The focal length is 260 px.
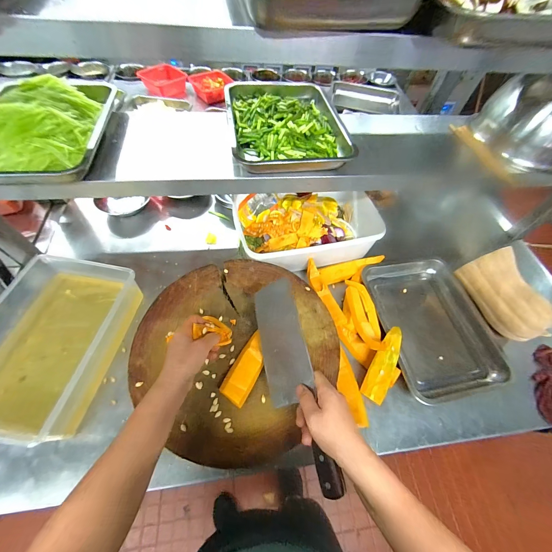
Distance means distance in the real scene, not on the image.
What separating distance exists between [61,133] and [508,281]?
103.9 cm

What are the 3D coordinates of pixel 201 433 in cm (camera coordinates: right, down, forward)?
(-12.3, 26.1, 43.3)

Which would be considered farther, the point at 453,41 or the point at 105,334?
the point at 105,334

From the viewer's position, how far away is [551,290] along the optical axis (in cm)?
80.8

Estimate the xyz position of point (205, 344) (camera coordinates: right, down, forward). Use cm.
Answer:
(-10.9, 10.6, 40.3)

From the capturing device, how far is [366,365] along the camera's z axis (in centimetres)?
60.3

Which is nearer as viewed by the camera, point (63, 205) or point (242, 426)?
point (242, 426)

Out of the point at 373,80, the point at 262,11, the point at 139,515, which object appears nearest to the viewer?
the point at 262,11

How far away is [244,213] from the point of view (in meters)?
0.766

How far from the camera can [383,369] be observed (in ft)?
1.808

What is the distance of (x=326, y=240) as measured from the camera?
73.5 centimetres

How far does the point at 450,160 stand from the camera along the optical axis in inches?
31.37

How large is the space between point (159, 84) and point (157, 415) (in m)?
1.485

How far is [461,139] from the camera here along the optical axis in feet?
2.451

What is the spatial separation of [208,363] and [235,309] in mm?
122

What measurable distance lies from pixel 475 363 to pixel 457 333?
80mm

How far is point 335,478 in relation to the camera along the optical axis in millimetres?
337

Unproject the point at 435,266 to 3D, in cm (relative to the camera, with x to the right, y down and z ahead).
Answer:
(46.1, -2.8, 75.1)

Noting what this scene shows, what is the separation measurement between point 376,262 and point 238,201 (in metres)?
0.434

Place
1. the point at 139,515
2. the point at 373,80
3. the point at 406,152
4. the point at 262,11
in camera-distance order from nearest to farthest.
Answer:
the point at 262,11, the point at 406,152, the point at 139,515, the point at 373,80

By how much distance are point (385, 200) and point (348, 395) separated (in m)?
0.673

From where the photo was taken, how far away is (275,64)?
2.071 meters

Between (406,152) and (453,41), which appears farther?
(406,152)
